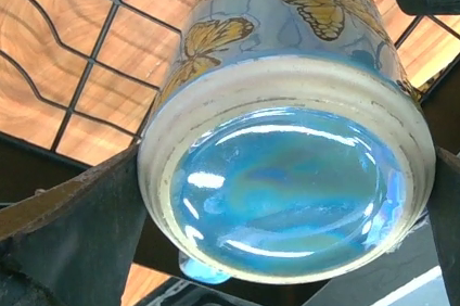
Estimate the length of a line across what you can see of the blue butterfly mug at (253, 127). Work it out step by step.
Real size ≈ 7.6 cm
Opposite edges: (139, 179), (398, 62)
Size in the image = √((398 - 139)² + (179 - 62)²) = 284 px
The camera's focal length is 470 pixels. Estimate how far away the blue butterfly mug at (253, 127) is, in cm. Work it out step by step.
Depth = focal length × real size / size in the image = 470 × 7.6 / 284 = 12.6 cm
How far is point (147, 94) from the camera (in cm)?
26.9
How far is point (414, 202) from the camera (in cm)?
12.9
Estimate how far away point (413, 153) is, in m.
0.121
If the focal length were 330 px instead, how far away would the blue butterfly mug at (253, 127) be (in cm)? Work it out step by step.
Depth = focal length × real size / size in the image = 330 × 7.6 / 284 = 8.8 cm
